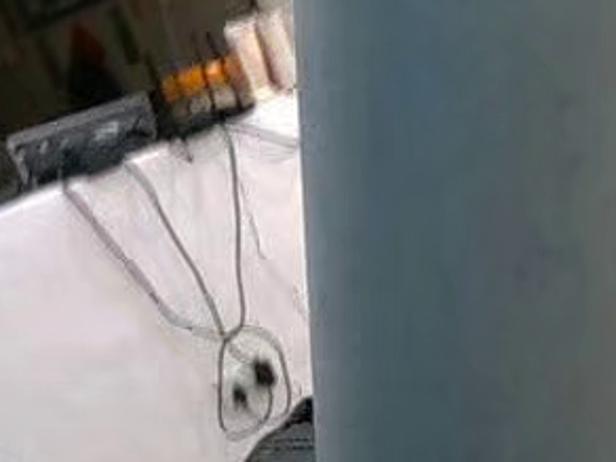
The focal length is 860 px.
Camera distance of the point at 557,277? Round it.
Answer: ~5 centimeters.
How far do you reckon the point at 330,292 is from the point at 503,62? Round it.
Answer: ~2 centimeters.
Tell me the distance between the camera and the point at 606,131. Round it.
Answer: ~5 centimeters.
What's the z-distance of the point at 385,121 from the camera? Round it.
Answer: ~6 centimeters.
